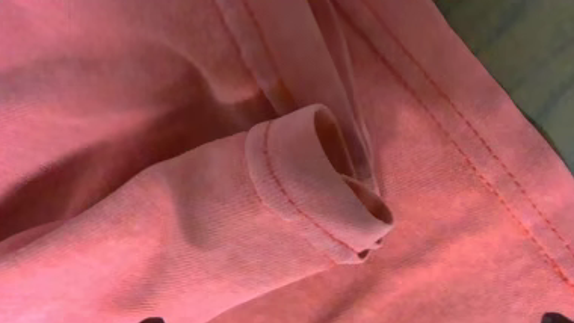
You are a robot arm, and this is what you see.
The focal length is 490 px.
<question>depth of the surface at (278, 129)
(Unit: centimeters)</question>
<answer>10.8 cm.</answer>
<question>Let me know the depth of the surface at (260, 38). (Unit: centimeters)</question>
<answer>12.2 cm.</answer>
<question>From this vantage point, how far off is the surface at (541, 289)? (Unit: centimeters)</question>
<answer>13.2 cm.</answer>
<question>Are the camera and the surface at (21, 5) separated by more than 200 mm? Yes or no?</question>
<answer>No.</answer>
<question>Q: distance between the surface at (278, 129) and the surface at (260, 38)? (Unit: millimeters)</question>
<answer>27 mm.</answer>
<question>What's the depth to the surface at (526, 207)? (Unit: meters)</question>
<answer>0.127 m.</answer>
